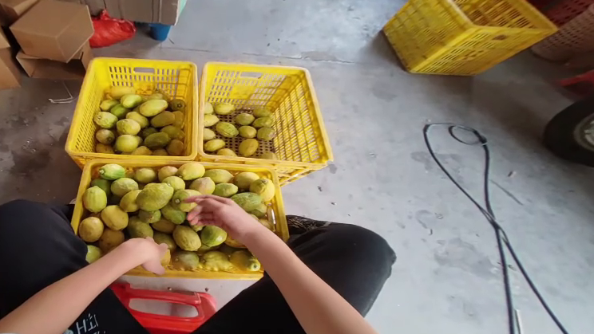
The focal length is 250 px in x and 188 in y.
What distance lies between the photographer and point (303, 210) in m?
0.951

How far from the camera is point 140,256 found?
29.0cm

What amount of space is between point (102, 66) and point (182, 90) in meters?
0.295

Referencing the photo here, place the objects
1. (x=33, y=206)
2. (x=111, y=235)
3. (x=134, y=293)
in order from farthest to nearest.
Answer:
1. (x=134, y=293)
2. (x=111, y=235)
3. (x=33, y=206)

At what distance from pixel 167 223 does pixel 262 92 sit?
2.409ft

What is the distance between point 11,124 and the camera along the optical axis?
0.613 metres

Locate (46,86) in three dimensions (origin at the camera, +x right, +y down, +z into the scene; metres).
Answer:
(-0.953, -0.479, 0.737)

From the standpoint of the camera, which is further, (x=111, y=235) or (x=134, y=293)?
(x=134, y=293)

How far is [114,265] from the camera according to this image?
0.253 m

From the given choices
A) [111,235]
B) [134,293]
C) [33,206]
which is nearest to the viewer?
[33,206]

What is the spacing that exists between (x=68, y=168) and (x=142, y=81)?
0.492 metres

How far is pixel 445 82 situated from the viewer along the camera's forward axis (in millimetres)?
1799

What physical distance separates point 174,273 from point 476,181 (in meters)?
1.296

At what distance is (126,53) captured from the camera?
41.14 inches

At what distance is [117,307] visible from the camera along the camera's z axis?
0.317 metres

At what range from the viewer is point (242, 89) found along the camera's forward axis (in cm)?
97.6

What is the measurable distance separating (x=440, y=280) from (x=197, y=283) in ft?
2.548

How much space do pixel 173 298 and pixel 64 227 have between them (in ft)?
1.398

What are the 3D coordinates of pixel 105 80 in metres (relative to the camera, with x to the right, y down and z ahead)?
(-0.597, -0.416, 0.707)

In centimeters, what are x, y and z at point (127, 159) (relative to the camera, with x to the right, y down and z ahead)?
(-38.8, -3.4, 53.2)

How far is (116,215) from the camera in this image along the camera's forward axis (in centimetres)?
43.6
